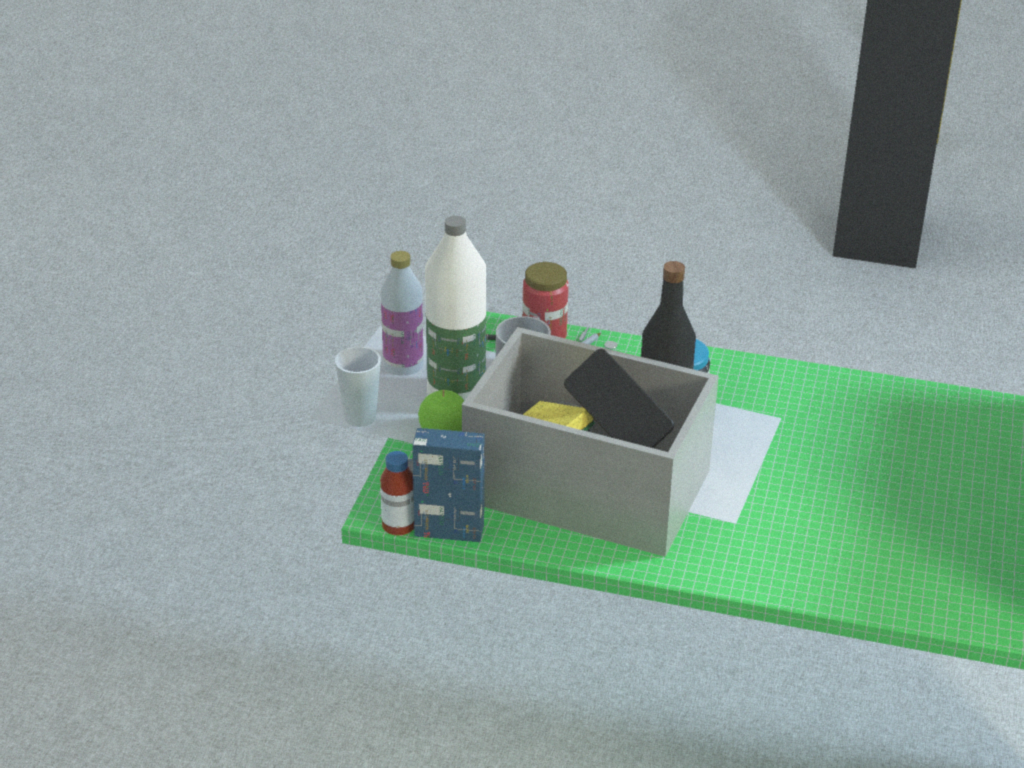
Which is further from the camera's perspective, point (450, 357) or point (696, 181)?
point (696, 181)

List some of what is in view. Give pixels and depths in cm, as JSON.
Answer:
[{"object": "box", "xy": [448, 484], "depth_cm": 247.9}, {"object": "jar", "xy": [547, 295], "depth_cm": 284.2}]

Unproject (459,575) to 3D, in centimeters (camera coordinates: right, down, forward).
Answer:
(-10.5, 38.1, 368.9)

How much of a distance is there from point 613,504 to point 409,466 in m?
0.310

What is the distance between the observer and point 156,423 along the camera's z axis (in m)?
4.075

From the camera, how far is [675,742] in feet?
10.953

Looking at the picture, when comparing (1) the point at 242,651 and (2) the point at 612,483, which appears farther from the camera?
(1) the point at 242,651

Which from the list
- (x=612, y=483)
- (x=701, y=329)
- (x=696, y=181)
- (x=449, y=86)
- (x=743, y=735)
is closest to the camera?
(x=612, y=483)

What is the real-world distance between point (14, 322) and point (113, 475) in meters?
0.656

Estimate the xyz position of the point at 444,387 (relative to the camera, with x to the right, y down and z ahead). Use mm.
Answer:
(-100, 5, 2736)

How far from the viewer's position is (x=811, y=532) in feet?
8.395

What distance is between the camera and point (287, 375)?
4.224m

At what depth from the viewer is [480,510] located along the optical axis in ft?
8.198

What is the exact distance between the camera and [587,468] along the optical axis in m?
2.479

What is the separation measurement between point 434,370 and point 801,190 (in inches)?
95.00

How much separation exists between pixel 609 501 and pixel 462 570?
1.245 metres

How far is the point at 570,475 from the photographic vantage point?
2.498m

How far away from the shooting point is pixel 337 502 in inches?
152.20
